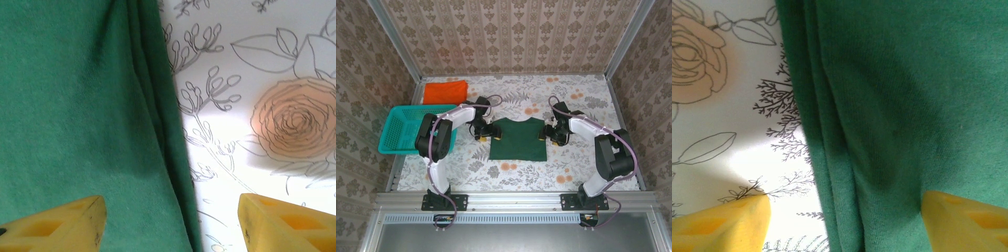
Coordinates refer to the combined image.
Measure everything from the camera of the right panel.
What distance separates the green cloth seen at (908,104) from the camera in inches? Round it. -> Roughly 3 in from the viewpoint.
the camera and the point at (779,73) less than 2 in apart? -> Nope.
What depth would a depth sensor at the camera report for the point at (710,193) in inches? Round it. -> Depth: 3 in.
